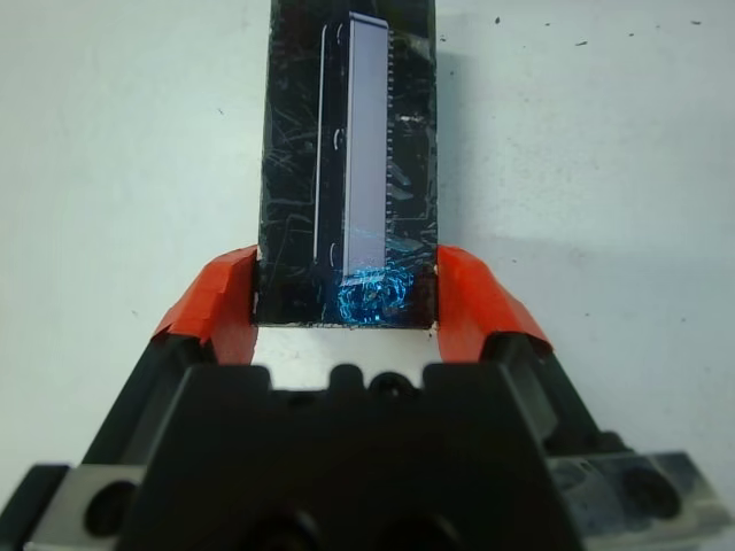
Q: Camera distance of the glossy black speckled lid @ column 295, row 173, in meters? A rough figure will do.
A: 0.11 meters.
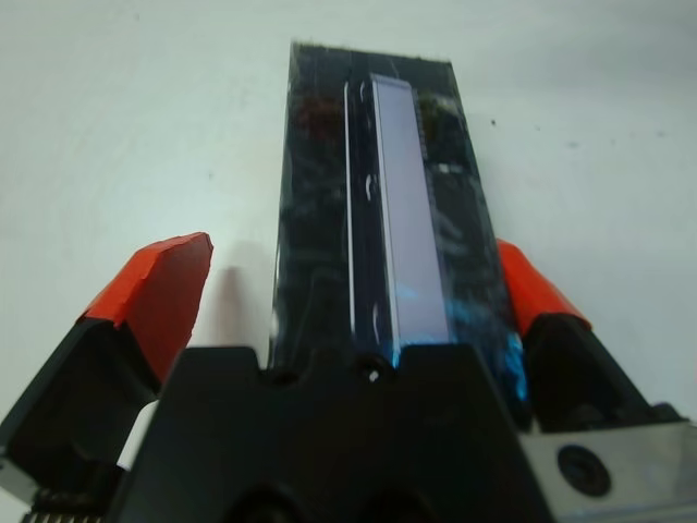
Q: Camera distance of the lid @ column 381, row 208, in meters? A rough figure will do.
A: 0.11 meters.
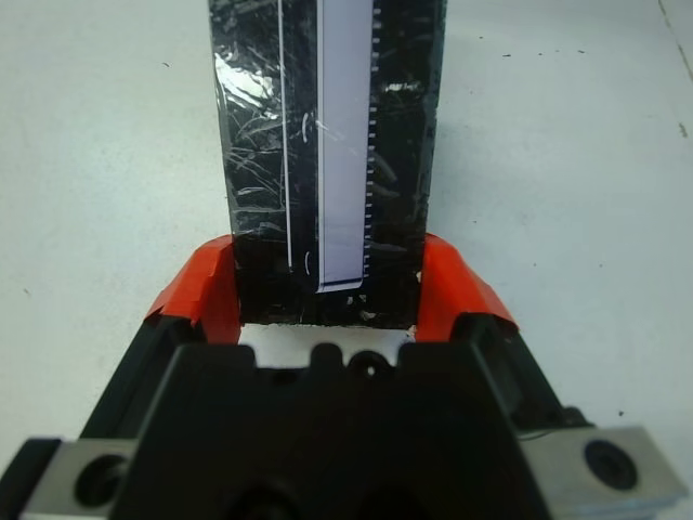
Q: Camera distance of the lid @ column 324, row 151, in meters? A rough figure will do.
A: 0.10 meters.
